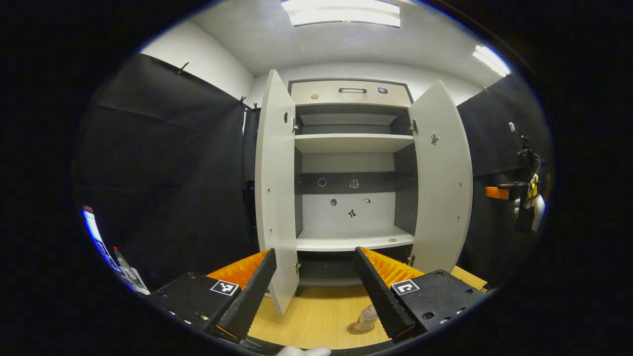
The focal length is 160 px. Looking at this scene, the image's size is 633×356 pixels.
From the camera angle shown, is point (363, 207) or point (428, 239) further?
point (363, 207)

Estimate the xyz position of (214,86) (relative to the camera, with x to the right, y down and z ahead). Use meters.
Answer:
(-0.683, -0.696, 0.687)

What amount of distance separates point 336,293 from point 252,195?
36.74 inches

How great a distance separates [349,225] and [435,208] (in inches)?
17.94

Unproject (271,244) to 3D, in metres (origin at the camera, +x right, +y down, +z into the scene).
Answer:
(-0.102, 0.154, 0.304)

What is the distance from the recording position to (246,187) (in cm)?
108.9

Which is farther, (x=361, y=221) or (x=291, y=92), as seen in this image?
(x=361, y=221)

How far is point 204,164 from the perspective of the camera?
0.734 metres

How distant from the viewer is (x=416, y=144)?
1.620ft

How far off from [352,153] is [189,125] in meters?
0.896

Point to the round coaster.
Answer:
[356,328]

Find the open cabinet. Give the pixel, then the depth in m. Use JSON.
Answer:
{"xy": [352, 167], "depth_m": 0.761}

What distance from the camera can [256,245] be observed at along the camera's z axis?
1126 millimetres

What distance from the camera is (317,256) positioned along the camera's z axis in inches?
30.81

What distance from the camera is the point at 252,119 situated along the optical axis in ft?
3.620

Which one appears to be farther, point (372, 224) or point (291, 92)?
point (372, 224)

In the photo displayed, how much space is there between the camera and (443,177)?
0.353 m

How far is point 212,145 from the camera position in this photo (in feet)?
2.558

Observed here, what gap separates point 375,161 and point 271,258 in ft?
2.372

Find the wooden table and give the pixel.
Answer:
(306,321)
